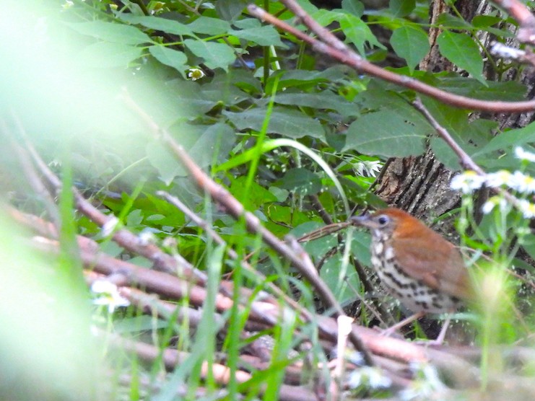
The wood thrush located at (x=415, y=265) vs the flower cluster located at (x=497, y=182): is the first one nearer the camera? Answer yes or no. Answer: no
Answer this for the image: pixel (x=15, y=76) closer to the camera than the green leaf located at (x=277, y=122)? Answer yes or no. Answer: yes
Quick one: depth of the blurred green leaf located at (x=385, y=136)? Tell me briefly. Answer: The camera sees the blurred green leaf located at (x=385, y=136) at a depth of 176.5 centimeters.
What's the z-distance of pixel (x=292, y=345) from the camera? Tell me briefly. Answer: The z-distance from the camera to pixel (x=292, y=345) is 130.5 centimeters.
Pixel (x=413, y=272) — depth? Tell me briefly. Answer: From the lens, pixel (x=413, y=272) is about 187.1 centimeters away.
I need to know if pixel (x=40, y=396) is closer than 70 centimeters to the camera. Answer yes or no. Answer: no
